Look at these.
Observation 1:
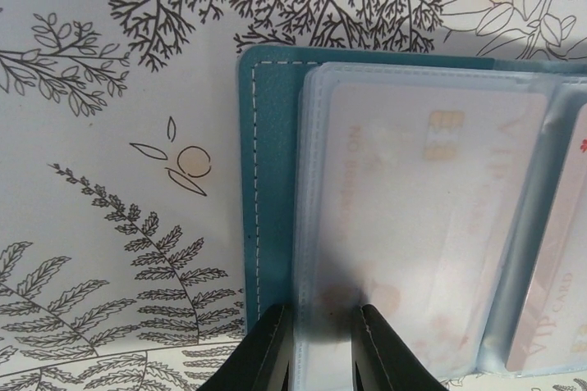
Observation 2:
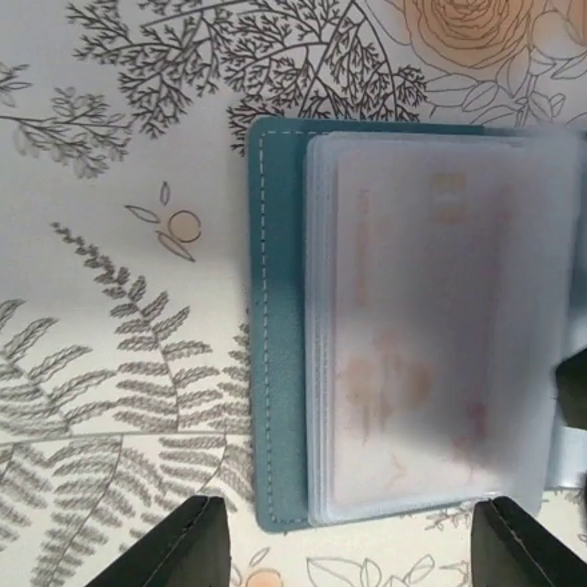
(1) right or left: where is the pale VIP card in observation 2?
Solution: right
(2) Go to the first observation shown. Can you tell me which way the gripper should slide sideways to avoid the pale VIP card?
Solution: left
